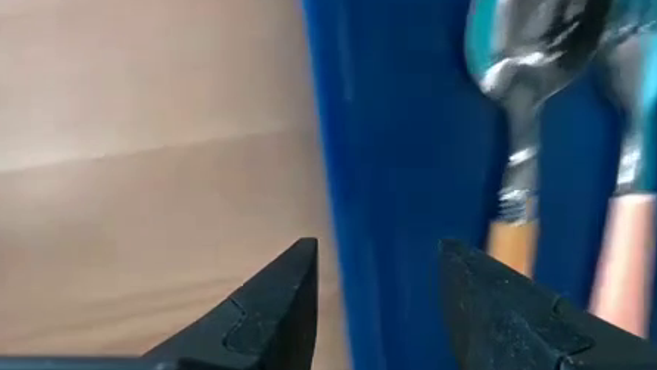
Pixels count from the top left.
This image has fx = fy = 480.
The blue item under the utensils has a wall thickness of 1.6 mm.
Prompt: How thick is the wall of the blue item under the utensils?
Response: Its wall is 1.6 mm thick.

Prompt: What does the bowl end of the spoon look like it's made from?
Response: It looks like shiny metal.

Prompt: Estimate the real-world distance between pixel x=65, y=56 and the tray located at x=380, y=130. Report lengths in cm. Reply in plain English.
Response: The direct distance between pixel x=65, y=56 and the tray located at x=380, y=130 works out to 9.6 cm.

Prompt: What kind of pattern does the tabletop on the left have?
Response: Faint wood grain

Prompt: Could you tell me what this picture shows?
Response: A blurry close-up shows two dark gripper fingers over the edge of something blue holding a spoon and another utensil, beside a pale wooden surface.

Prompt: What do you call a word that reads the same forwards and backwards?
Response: A palindrome

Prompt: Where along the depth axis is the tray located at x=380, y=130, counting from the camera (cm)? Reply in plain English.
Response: The distance from the camera to the tray located at x=380, y=130 is 14.9 cm.

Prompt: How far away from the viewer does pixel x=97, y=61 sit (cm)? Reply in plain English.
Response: Relative to the camera, pixel x=97, y=61 sits at a depth of 14.1 cm.

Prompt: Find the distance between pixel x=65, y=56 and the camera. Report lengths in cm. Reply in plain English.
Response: Pixel x=65, y=56 has a depth from the camera of 14.0 cm.

